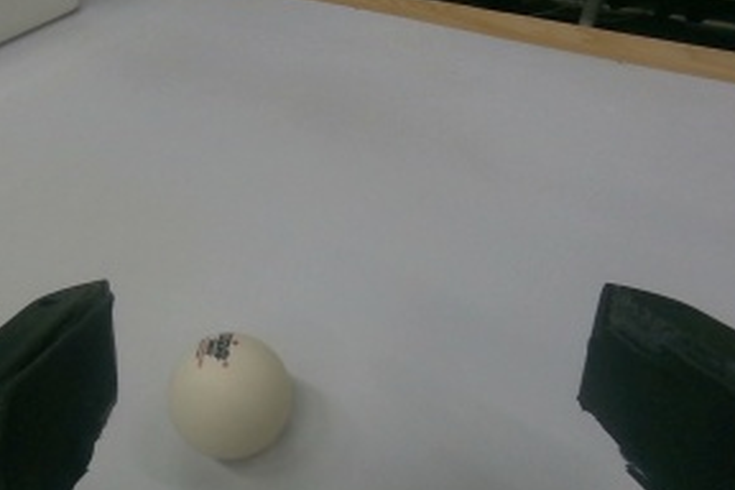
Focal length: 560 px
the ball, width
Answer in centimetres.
3.7

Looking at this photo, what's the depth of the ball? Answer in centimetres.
16.3

